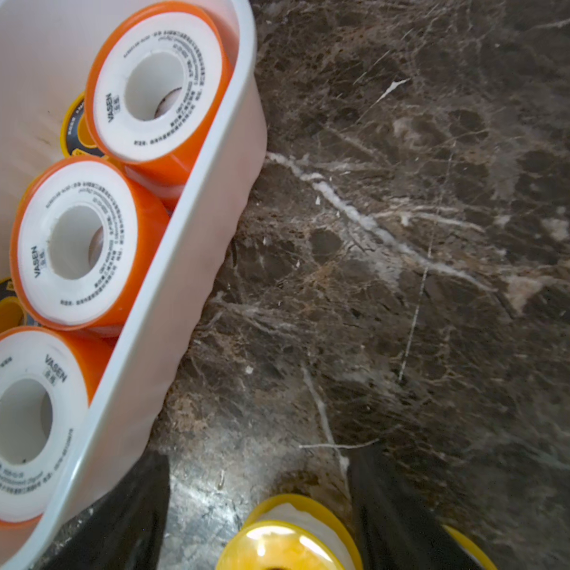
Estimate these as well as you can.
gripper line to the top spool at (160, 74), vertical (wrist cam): up: 10.3 cm
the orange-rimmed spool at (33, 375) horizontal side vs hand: left
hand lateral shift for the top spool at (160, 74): left: 4.8 cm
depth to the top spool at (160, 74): 14.9 cm
